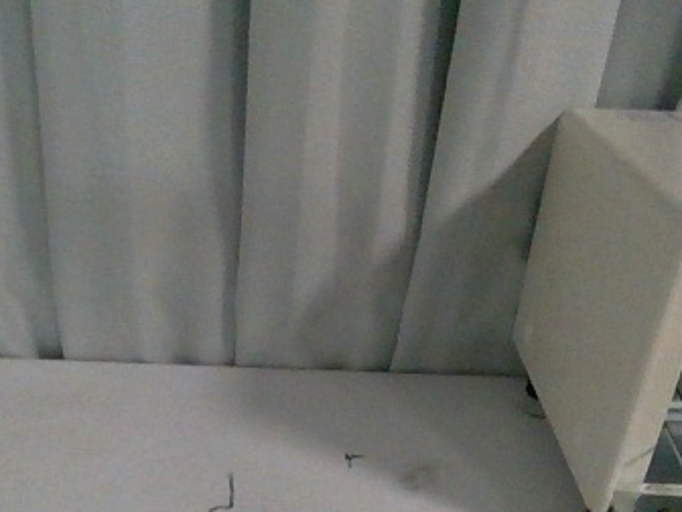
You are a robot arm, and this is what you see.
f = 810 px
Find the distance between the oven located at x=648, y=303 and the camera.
The estimated depth of the oven located at x=648, y=303 from the camera is 40.6 cm.
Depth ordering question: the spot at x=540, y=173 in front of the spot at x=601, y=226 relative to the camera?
no
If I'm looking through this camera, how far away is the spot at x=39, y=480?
The spot at x=39, y=480 has a depth from the camera of 47.7 cm.
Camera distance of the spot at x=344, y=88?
In camera coordinates, the spot at x=344, y=88 has a depth of 51.5 cm.
